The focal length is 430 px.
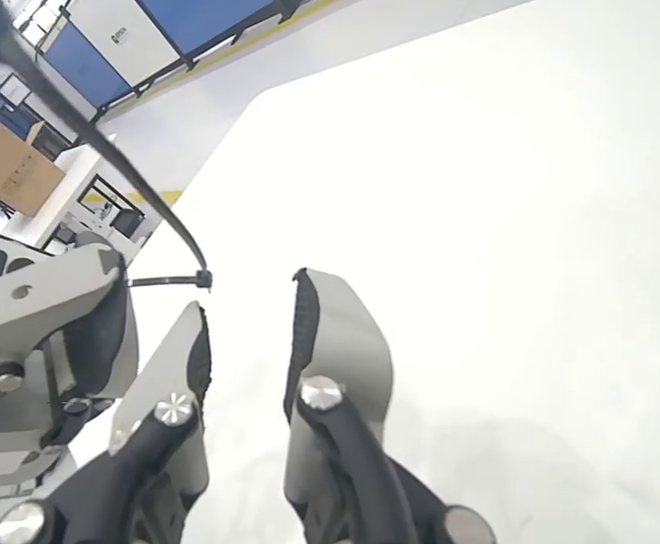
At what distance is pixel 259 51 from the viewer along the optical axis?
9.058 ft

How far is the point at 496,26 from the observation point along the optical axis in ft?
1.42

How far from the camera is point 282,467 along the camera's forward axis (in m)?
0.26

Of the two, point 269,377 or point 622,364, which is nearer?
point 622,364

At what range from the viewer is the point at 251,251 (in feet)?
1.40

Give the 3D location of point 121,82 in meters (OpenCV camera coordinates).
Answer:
(-2.152, -1.969, 4.052)

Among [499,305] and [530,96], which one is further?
[530,96]

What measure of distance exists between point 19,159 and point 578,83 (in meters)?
1.67

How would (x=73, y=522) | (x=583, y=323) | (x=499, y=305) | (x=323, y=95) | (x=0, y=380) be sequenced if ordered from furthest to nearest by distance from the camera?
(x=323, y=95) → (x=499, y=305) → (x=583, y=323) → (x=0, y=380) → (x=73, y=522)

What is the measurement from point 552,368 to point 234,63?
3203 millimetres

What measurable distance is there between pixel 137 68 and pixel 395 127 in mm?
4474

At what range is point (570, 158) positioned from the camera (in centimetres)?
29.8

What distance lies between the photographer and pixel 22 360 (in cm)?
11.0

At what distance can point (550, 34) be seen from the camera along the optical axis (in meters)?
0.38

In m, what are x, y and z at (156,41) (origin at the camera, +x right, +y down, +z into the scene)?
(-1.543, -2.040, 3.566)

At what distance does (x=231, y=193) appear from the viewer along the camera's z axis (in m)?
0.53

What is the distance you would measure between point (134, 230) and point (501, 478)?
2330 millimetres

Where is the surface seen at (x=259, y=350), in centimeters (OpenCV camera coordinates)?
(-5.8, 6.7, 33.3)

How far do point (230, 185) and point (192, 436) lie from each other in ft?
1.66

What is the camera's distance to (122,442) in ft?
0.23

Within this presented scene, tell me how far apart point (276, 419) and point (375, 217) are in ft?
0.60

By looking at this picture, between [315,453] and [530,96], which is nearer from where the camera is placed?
[315,453]

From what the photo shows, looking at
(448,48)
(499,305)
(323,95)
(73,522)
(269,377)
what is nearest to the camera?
(73,522)
